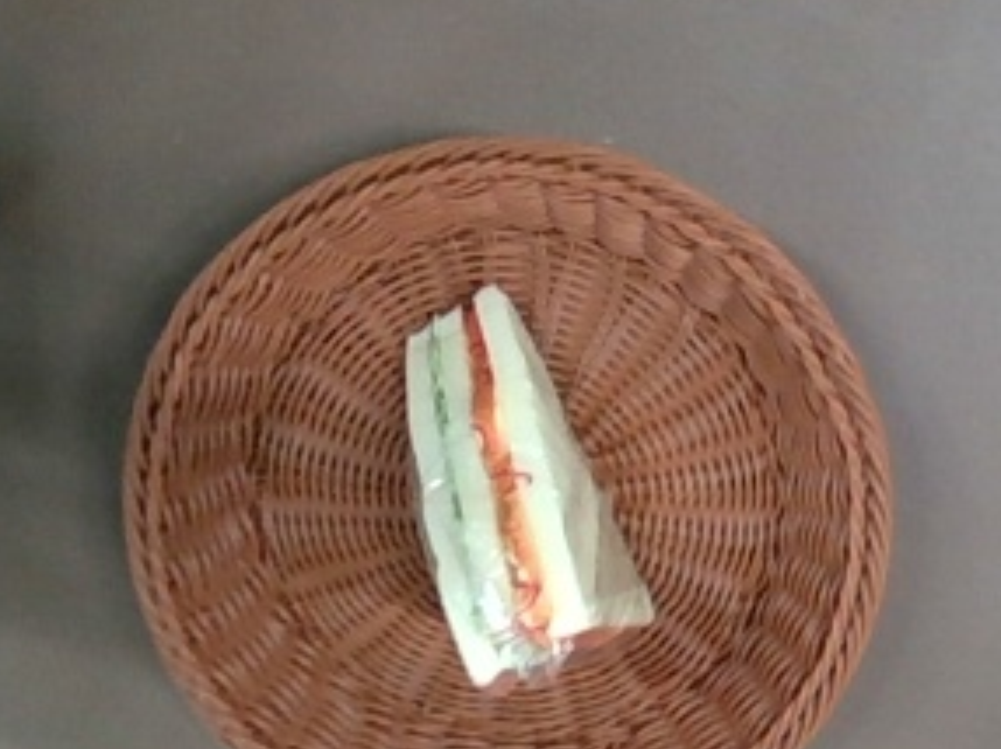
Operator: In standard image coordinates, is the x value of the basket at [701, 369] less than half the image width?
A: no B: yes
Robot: A
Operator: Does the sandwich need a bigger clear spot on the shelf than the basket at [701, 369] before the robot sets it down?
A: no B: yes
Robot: A
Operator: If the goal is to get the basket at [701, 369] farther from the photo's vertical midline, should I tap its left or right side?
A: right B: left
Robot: B
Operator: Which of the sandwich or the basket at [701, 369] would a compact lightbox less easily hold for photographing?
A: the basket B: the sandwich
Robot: A
